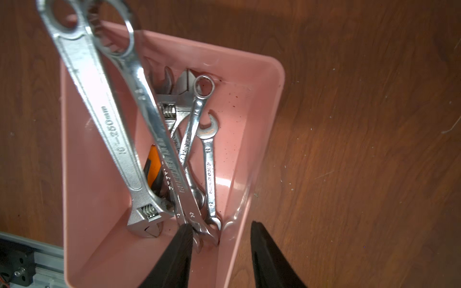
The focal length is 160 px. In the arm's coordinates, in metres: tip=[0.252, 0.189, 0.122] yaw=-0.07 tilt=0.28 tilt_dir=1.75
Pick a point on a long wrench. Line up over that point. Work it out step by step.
Long wrench: pixel (74, 44)
Where the gripper would land: (232, 168)
Error right in the image ≈ -0.101 m
Error up in the image ≈ 0.106 m
Image right, in the arm's axes = (cos(yaw), sin(yaw)) = (cos(-0.07), sin(-0.07)) = (0.998, -0.070)
Image up, in the arm's axes = (-sin(yaw), cos(yaw)) = (0.070, 0.998)
Move = error right × image right + error up × image up = -0.101 × (0.998, -0.070) + 0.106 × (0.070, 0.998) = (-0.093, 0.113) m
New position = tip + move = (0.252, 0.189) + (-0.093, 0.113) = (0.159, 0.302) m
Length of the move = √((-0.093)² + 0.113²) = 0.146 m
Lined up before moving (within 0.02 m)? 0.146 ≥ 0.02, so no
